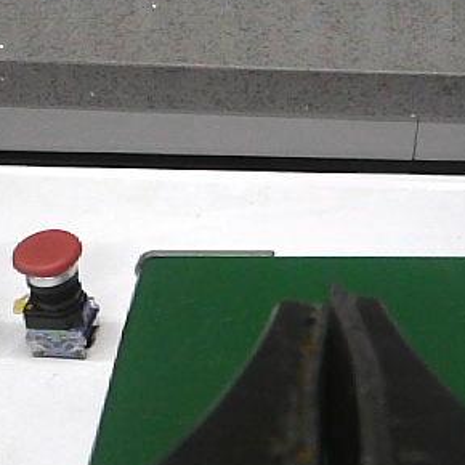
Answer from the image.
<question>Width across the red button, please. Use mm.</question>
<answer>37 mm</answer>
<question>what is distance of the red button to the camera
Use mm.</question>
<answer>448 mm</answer>
